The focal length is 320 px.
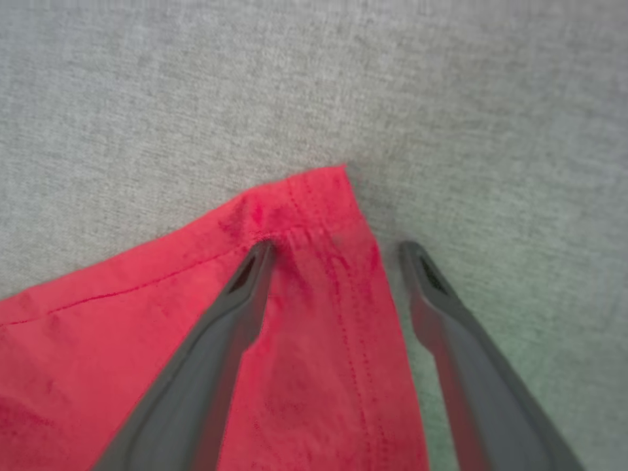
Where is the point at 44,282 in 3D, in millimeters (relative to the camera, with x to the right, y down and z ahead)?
(-103, 18, 126)

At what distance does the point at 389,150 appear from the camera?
3.54 inches

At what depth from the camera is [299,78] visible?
0.304ft

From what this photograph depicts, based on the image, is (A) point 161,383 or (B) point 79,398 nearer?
(A) point 161,383

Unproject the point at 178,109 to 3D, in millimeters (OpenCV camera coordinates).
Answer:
(-42, -40, 102)

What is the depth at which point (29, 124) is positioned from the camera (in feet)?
0.38

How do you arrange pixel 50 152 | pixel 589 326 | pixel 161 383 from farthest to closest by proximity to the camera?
pixel 50 152
pixel 589 326
pixel 161 383

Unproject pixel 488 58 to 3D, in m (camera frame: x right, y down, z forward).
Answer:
(0.047, -0.047, 0.082)

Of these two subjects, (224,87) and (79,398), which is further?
(79,398)

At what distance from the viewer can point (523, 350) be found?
0.299 ft

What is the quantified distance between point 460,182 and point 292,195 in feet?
0.16

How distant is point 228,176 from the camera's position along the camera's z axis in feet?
0.33

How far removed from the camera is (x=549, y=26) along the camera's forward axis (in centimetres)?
7.8

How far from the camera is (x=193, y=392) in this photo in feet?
0.21

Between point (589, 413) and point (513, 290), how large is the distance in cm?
4.7

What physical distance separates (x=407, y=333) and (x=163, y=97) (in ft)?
0.35

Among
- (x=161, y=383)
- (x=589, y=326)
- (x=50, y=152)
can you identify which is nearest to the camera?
(x=161, y=383)

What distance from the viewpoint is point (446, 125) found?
86 millimetres

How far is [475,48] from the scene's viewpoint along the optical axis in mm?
82

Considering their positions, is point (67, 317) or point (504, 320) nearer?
point (504, 320)

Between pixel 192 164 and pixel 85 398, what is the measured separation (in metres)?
0.10

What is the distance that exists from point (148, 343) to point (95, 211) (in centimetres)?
5.0

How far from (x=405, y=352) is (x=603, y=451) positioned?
0.228 ft
